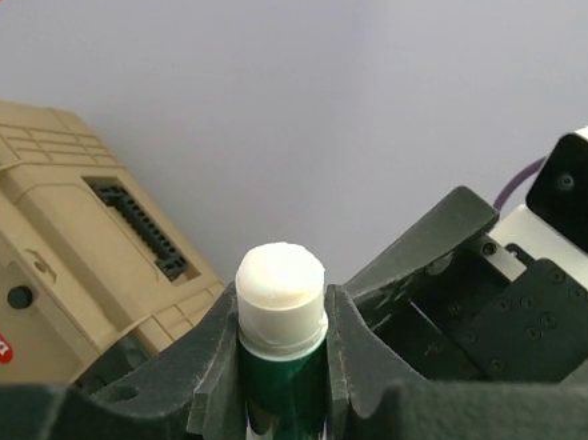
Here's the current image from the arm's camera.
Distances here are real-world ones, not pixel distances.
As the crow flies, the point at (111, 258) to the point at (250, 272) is 47.7 centimeters.
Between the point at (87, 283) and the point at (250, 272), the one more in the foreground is the point at (250, 272).
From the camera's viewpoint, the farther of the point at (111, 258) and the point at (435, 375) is the point at (111, 258).
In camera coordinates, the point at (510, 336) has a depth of 19.9 centimeters.
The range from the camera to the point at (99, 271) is 51.9 centimeters.
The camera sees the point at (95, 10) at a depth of 75.2 centimeters.
